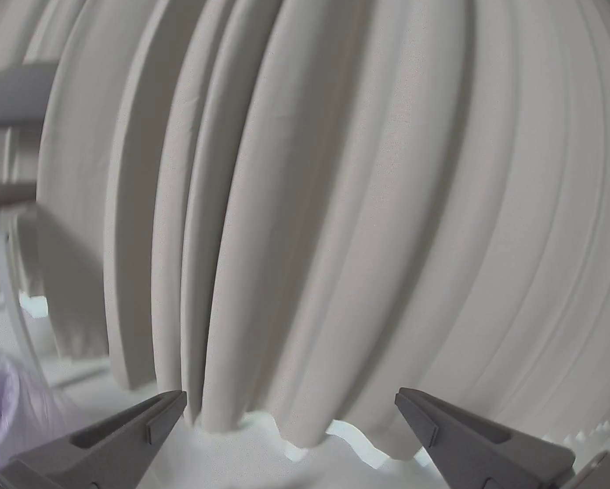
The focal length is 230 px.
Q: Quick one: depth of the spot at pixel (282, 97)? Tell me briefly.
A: Roughly 24.6 centimetres from the viewpoint.
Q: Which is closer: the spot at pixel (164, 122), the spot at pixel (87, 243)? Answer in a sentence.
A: It's the spot at pixel (164, 122).
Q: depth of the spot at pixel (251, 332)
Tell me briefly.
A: Depth: 31.8 centimetres.
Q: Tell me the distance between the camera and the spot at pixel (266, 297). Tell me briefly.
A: Somewhere near 32.3 centimetres.
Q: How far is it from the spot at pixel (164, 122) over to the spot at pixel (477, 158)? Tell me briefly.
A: roughly 48.3 centimetres
